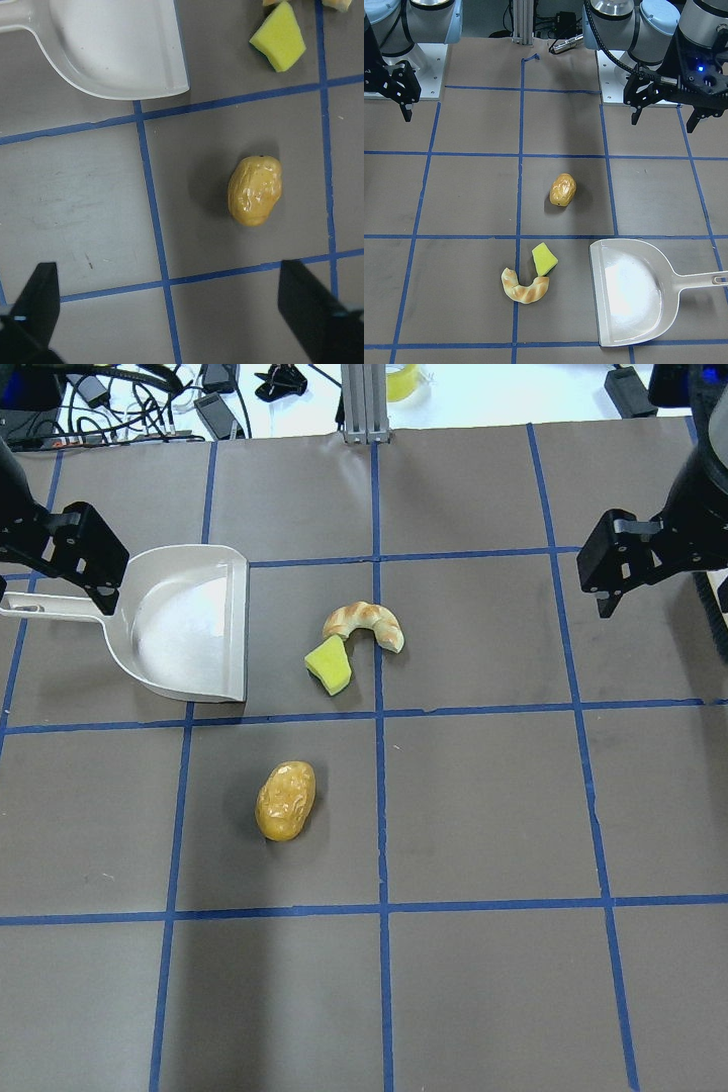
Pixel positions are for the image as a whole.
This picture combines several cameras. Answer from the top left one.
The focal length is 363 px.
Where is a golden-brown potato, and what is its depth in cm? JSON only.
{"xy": [255, 189], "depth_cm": 44.2}
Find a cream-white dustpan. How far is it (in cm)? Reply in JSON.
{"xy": [111, 47], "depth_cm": 44.1}
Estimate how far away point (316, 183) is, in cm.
48.9
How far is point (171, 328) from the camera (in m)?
0.511
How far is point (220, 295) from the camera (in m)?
0.506
